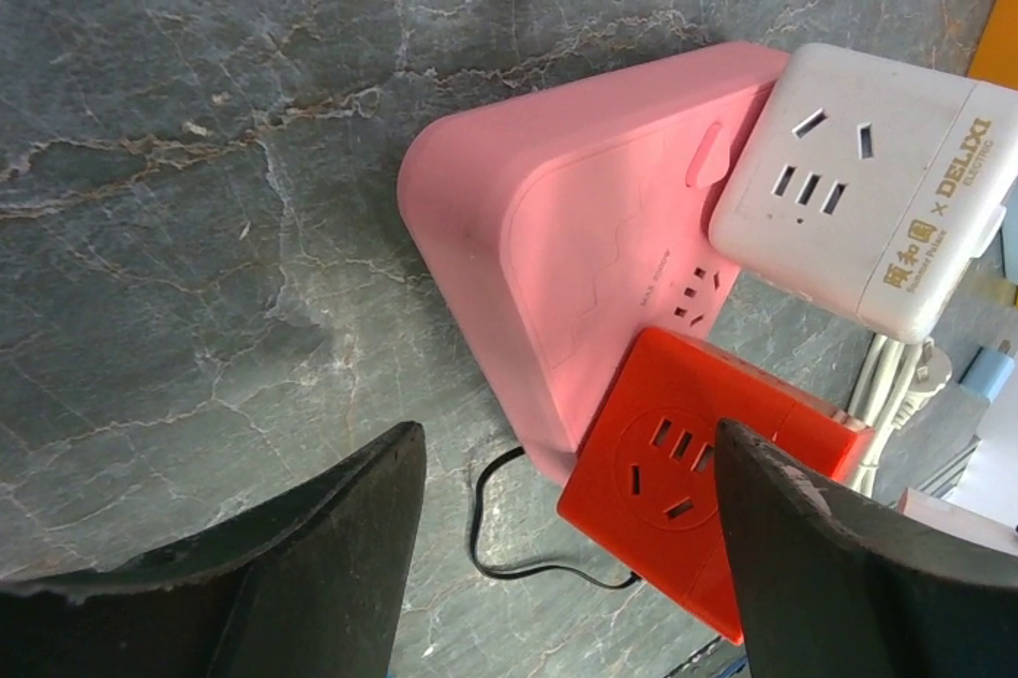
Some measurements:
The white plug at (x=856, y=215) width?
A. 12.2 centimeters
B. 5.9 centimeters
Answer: B
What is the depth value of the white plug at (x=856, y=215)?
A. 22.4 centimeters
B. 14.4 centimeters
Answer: B
